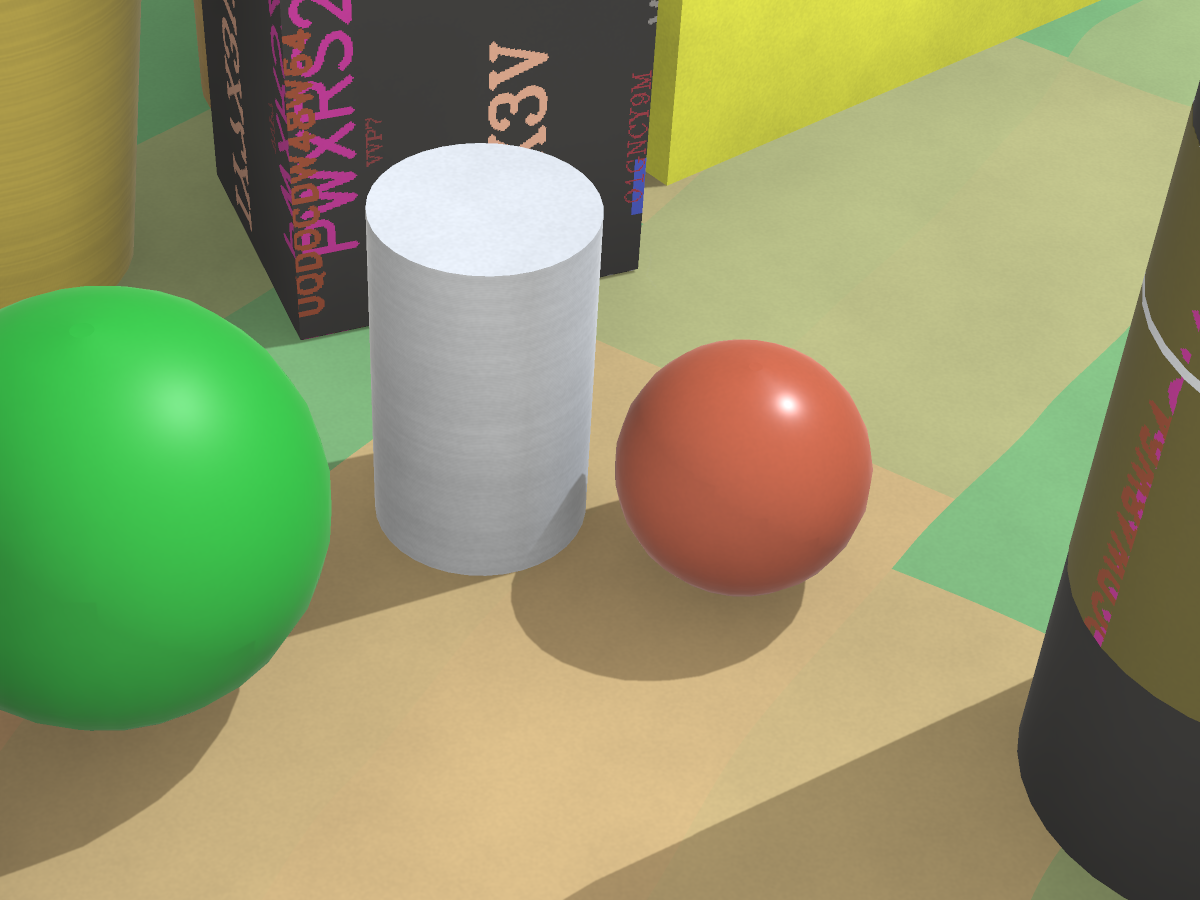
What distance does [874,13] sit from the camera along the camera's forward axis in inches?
17.77

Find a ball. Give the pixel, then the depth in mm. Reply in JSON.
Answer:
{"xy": [743, 467], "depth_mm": 311}

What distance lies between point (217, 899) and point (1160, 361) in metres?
0.15

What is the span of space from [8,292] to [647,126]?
126mm

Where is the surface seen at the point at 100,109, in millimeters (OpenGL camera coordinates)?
(-91, 62, -364)

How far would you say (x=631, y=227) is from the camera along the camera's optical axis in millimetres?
402

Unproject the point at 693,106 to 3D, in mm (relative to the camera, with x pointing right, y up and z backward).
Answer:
(20, 74, -427)

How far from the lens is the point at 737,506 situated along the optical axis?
31.2 cm

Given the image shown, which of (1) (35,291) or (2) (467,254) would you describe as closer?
(2) (467,254)

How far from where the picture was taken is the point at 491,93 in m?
0.37

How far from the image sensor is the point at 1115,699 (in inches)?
10.99

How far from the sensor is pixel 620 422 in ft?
1.23

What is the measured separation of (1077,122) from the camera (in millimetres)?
465

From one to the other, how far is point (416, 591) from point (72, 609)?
79 mm

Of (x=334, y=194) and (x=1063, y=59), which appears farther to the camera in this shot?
(x=1063, y=59)

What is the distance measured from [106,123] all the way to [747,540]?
0.481 ft

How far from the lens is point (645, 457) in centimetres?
31.9

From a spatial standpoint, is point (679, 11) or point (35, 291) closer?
point (35, 291)
